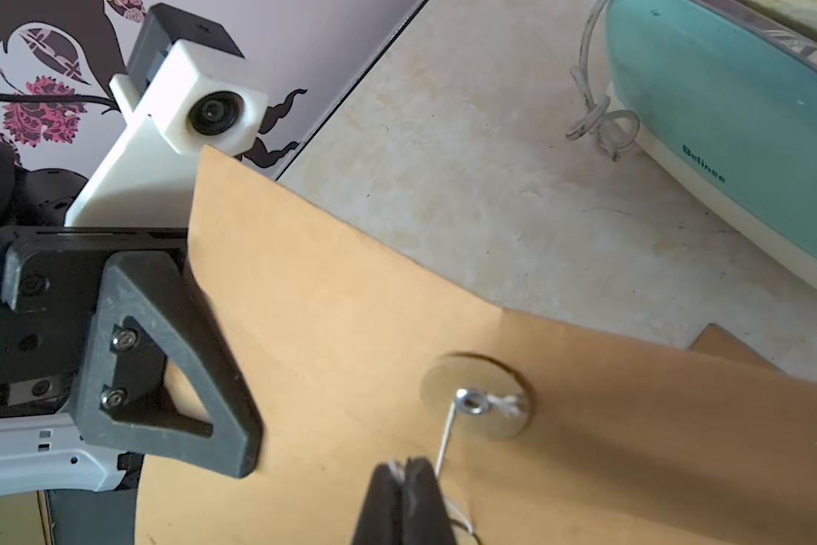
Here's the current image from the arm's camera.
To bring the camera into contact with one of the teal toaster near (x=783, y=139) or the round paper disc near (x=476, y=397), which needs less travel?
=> the round paper disc
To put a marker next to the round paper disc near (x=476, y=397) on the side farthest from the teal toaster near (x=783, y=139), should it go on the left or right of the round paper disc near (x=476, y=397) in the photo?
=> left
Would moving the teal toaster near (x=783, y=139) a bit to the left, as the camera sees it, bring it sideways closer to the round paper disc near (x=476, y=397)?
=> yes
